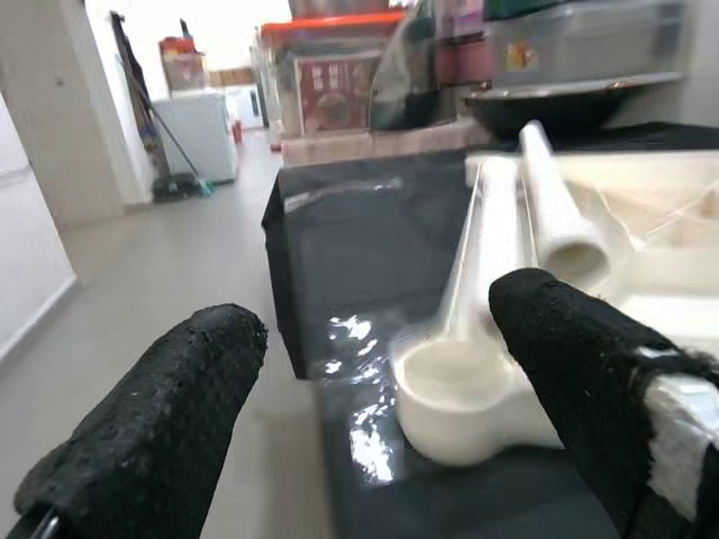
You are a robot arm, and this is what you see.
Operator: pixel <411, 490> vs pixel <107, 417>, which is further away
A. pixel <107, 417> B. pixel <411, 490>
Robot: B
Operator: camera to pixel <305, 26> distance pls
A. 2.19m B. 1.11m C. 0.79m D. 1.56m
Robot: B
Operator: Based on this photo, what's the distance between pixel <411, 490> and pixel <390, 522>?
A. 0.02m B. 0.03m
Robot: A
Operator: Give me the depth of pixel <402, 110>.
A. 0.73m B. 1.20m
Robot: B
